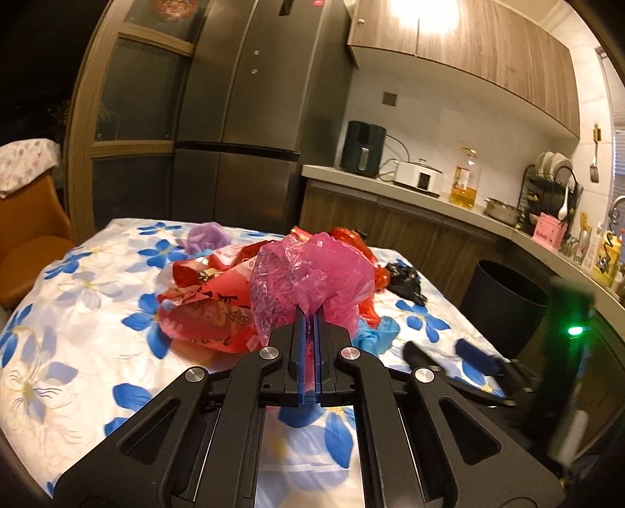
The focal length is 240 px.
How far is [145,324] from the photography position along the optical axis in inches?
7.77

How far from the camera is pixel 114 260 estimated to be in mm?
279

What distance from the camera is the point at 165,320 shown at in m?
0.174

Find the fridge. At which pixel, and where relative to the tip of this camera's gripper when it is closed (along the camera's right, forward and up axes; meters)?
(242,117), offset (-0.283, 0.738, 0.588)

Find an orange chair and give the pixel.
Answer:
(27, 242)

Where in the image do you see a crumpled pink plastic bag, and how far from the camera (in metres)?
(309, 278), 0.116 metres

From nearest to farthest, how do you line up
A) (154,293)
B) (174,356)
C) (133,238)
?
(174,356), (154,293), (133,238)

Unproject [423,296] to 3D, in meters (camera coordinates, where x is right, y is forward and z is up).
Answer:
(0.208, 0.396, -0.087)

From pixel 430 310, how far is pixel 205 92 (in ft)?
4.042

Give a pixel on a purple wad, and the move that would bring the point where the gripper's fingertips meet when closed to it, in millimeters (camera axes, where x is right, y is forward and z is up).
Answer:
(205,237), offset (-159, 210, 53)

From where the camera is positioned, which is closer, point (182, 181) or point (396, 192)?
point (396, 192)

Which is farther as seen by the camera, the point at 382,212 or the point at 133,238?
the point at 382,212

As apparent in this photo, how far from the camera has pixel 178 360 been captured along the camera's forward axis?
17.4 centimetres

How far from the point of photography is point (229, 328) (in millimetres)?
171

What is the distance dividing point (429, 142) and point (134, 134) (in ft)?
5.506

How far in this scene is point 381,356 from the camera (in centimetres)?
24.5

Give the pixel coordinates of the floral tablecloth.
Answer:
(78,313)

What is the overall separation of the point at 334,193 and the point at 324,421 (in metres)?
0.916

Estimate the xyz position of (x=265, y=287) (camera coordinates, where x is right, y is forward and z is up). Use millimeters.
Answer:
(-23, 125, -21)

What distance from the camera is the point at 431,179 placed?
3.418ft

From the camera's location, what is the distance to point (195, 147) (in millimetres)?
1000

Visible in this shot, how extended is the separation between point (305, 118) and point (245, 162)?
311 mm
